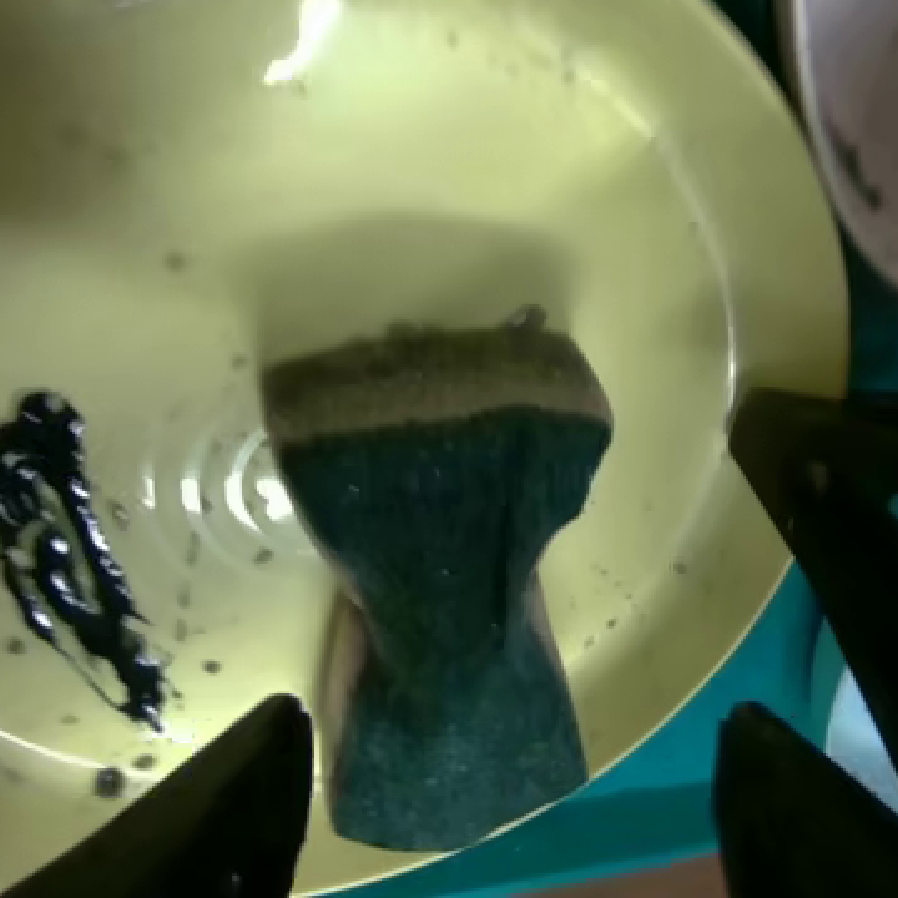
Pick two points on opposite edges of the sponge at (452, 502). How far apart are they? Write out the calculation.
Actual size ~ 9.5 cm
Edge pixels: (422, 325), (507, 822)
Apparent size = sqrt((507 - 422)**2 + (822 - 325)**2) = 504 px
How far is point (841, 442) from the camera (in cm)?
13.9
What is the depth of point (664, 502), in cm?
17.1
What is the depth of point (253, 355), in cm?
12.9
